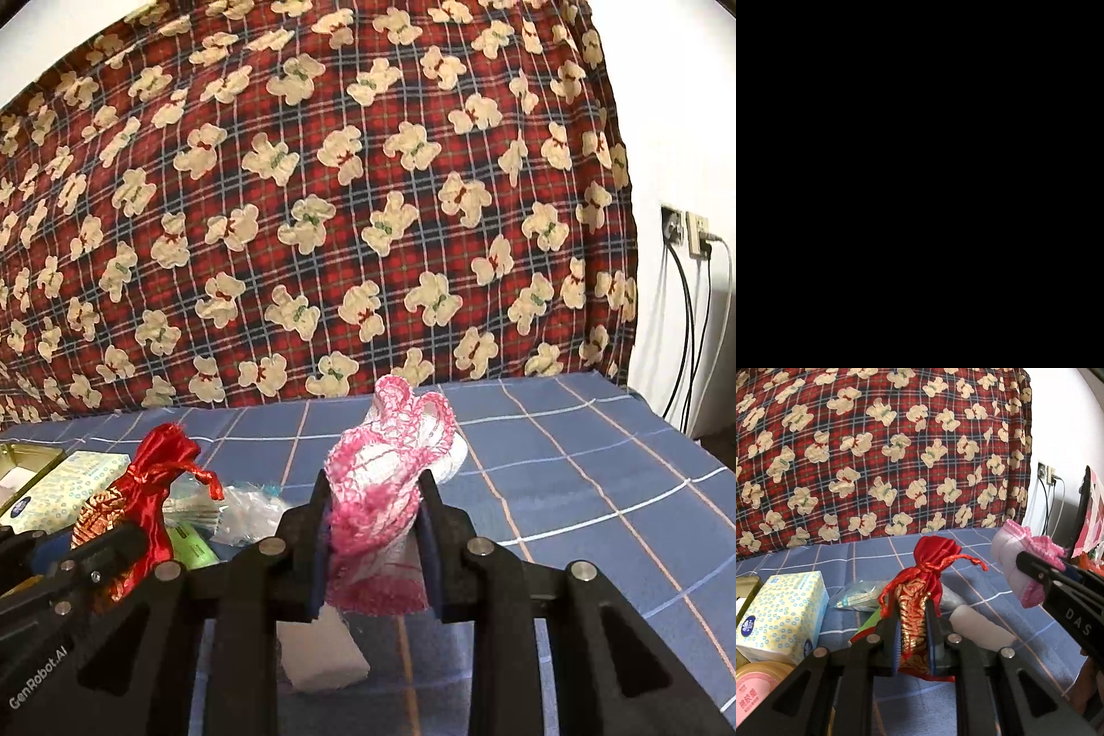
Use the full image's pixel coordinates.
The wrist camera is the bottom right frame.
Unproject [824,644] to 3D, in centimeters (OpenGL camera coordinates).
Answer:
(-11.0, -10.5, -15.6)

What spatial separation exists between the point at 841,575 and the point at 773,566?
197 millimetres

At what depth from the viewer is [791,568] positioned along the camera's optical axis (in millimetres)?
292

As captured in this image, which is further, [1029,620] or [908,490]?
[908,490]

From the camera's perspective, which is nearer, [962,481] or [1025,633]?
[1025,633]

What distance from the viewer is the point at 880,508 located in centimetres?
42.4

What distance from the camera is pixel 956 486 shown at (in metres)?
0.466

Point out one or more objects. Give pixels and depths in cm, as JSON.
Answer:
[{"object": "red satin pouch", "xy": [925, 572], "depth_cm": 12.1}, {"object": "blue checked worktop", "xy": [990, 594], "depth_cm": 25.3}]

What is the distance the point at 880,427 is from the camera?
1.047 feet

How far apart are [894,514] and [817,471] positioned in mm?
229

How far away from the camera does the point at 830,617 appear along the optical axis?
19.4cm

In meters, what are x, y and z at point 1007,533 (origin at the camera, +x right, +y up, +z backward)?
(0.099, 0.022, -0.179)

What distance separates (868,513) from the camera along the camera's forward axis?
0.419 metres

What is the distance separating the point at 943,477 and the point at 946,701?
1.564ft

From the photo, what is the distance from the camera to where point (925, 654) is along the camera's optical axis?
85 millimetres

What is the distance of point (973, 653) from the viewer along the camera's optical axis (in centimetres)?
6.4

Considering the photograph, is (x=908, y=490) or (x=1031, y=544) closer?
(x=1031, y=544)

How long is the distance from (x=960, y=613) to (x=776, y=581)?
240 mm
